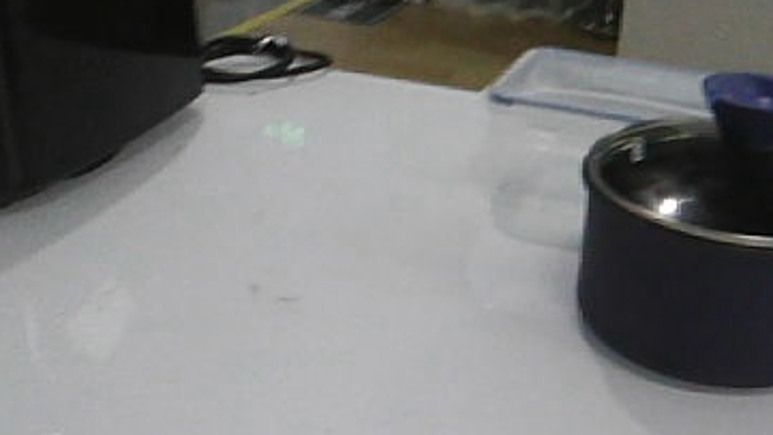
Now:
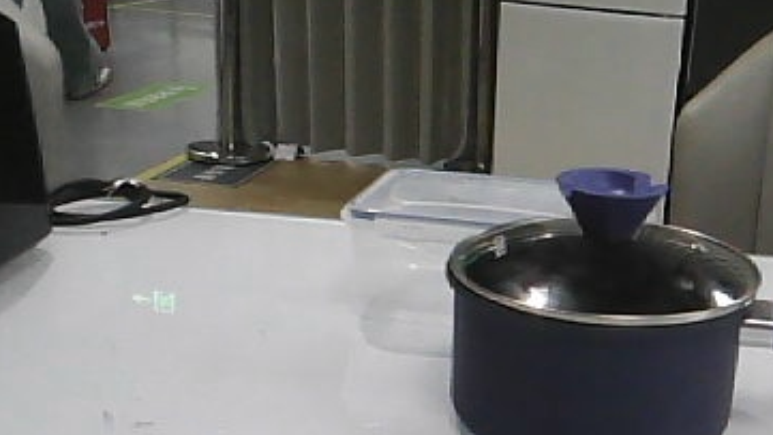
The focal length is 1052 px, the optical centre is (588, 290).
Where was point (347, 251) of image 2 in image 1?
[482, 130]
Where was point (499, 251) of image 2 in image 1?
[637, 155]
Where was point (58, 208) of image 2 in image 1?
[210, 64]
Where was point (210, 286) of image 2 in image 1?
[350, 156]
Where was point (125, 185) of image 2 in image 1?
[271, 43]
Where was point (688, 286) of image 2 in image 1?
out of view
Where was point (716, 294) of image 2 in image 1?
out of view
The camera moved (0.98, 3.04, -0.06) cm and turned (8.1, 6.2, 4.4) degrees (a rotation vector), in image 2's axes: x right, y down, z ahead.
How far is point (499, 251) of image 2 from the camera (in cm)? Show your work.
In image 1: (637, 155)
Lens distortion: small
With the camera's turn undone = (637, 155) rotated by (-8.1, -6.2, -4.4) degrees = (518, 305)
Disparity in y = 305 - 251 = 54 px
Pixels from centre = 305 - 290 = 15 px
Depth = (focal length * move down - pixels from centre * move ahead) / disparity = (1052 * 3.04 - 15 * (-0.06)) / 54 = (3198.08 - (-0.9)) / 54 = 3198.98 / 54 = 59.2 cm
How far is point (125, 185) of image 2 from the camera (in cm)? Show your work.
In image 1: (271, 43)
Lens distortion: small
With the camera's turn undone = (271, 43) rotated by (-8.1, -6.2, -4.4) degrees = (138, 219)
Disparity in y = 219 - 185 = 34 px
Pixels from centre = 219 - 290 = -71 px
Depth = (focal length * move down - pixels from centre * move ahead) / disparity = (1052 * 3.04 - (-71) * (-0.06)) / 34 = (3198.08 - 4.26) / 34 = 3193.82 / 34 = 93.9 cm
